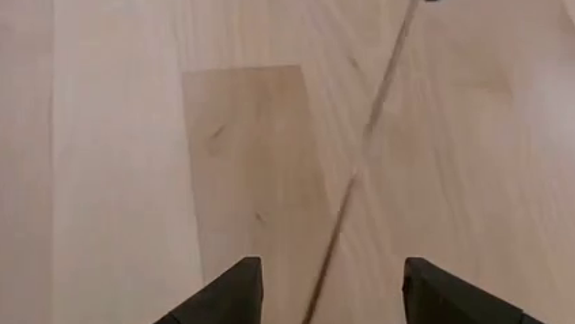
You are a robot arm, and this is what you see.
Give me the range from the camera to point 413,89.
6.7 inches
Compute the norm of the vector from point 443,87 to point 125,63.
4.7 inches
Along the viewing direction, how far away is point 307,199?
5.8 inches
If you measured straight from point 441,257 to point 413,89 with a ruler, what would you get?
2.6 inches
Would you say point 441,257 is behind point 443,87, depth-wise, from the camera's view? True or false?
false
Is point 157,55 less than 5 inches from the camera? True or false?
false
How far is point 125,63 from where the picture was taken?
6.3 inches
